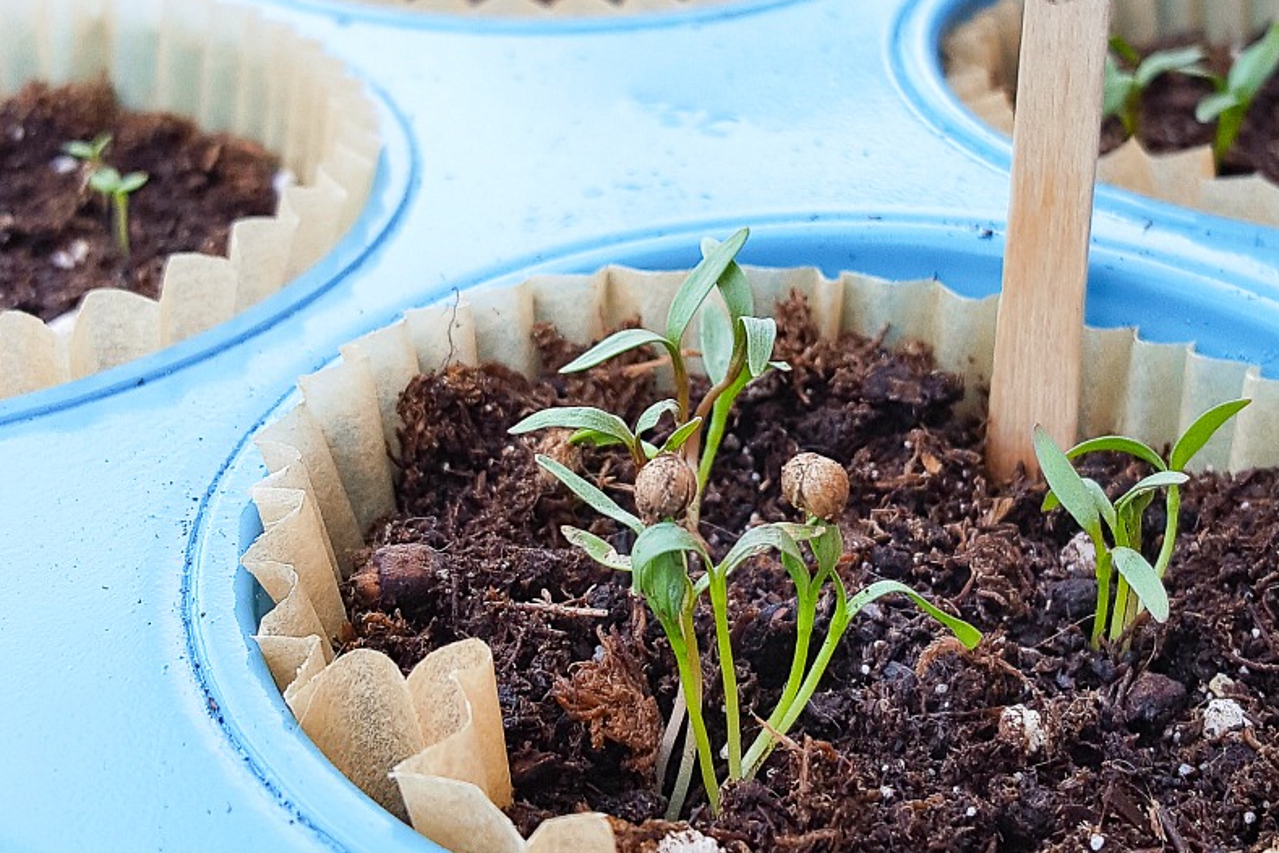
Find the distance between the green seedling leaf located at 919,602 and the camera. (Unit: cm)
14.5 cm
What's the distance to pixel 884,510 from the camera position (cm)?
17.2 cm
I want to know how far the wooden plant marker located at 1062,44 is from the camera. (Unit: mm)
162 mm
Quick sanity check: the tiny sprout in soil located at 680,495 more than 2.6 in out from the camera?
Yes
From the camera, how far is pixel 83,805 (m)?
0.143 m
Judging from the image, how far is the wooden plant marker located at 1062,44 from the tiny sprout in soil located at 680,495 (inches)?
1.4 in
